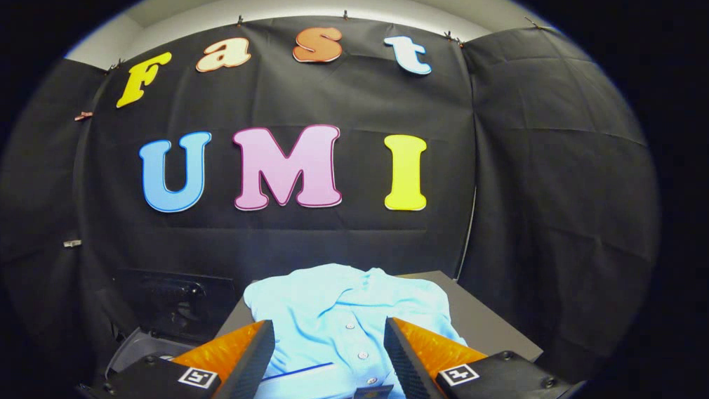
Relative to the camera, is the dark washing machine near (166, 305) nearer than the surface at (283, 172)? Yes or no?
Yes.
